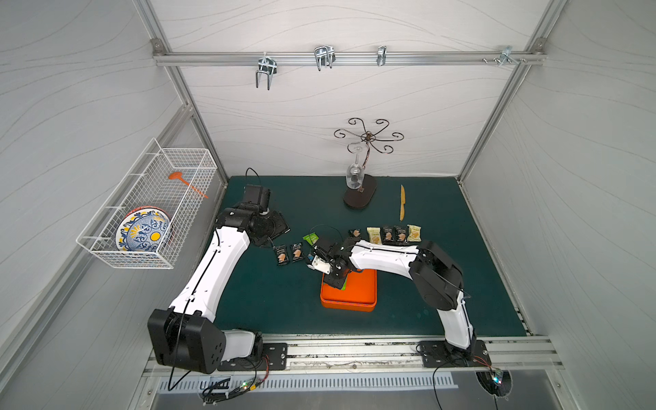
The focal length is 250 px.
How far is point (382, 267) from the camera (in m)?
0.586
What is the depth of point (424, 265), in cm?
56.1
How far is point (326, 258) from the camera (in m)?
0.739
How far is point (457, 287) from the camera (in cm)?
53.0
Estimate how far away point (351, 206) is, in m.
1.114
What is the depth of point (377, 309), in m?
0.839
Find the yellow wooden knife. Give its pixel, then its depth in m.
(402, 196), 1.165 m
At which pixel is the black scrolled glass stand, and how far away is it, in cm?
(359, 198), 115.5 cm
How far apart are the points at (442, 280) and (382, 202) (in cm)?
63.9
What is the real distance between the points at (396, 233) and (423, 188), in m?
0.312
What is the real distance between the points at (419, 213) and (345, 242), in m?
0.536
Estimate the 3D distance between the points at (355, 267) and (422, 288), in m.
0.194
